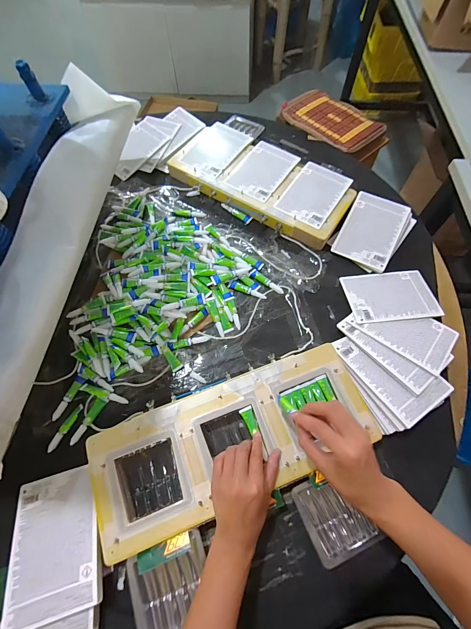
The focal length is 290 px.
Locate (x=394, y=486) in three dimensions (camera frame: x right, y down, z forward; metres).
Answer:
(0.185, 0.199, 0.337)

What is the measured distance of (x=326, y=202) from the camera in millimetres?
639

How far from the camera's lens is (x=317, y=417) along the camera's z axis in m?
0.341

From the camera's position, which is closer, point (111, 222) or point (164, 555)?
point (164, 555)

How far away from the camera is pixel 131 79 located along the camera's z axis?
6.751 feet

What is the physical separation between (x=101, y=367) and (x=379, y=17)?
2444 mm

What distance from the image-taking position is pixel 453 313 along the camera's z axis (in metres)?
0.587

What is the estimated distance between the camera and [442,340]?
51.8cm

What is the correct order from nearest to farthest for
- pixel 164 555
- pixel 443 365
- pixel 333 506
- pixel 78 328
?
pixel 164 555, pixel 333 506, pixel 443 365, pixel 78 328

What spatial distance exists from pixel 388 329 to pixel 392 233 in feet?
0.729

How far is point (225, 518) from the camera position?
364 mm

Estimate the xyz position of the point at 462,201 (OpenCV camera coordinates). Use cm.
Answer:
(55.6, -27.5, 71.1)

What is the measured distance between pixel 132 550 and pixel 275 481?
0.211 metres

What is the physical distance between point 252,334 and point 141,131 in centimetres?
62.9

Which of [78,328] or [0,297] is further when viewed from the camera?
[78,328]

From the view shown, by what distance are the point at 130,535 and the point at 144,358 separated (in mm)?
254

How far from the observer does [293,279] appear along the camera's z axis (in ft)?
1.982

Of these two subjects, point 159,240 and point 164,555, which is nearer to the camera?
point 164,555

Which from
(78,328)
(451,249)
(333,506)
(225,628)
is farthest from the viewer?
(451,249)

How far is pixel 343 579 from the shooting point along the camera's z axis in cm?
40.4

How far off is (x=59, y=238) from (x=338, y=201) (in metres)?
0.548

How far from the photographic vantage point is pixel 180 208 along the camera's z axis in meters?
0.678

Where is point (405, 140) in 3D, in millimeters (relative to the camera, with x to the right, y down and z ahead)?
(1140, -1162, 1945)
